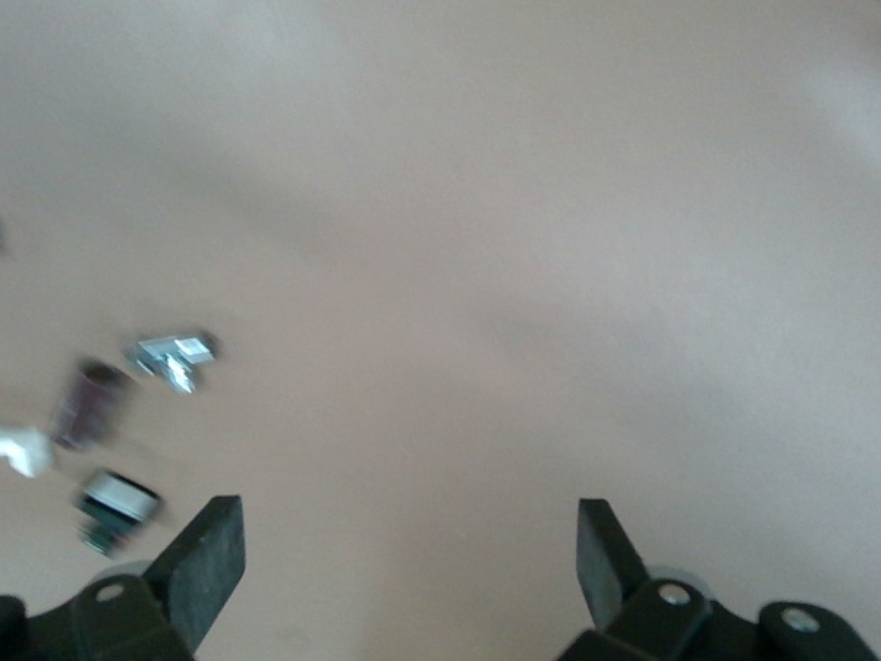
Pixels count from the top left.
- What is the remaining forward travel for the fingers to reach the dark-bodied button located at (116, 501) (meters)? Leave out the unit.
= 0.253
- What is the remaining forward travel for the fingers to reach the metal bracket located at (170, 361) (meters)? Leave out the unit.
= 0.244
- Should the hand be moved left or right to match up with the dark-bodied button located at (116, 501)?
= left
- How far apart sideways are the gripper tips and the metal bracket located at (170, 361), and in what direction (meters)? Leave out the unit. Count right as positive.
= -0.188
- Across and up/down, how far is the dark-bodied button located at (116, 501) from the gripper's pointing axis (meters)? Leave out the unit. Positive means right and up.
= (-0.239, -0.101)
